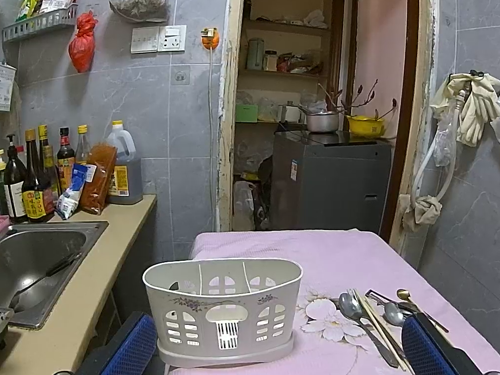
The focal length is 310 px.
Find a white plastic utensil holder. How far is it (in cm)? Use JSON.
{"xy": [225, 313], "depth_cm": 32.5}
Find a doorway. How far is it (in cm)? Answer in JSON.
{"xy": [319, 82], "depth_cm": 211.0}
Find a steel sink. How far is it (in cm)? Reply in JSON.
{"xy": [31, 265], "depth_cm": 64.8}
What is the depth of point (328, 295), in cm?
52.9
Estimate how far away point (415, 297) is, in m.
0.54
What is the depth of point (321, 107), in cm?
203.2
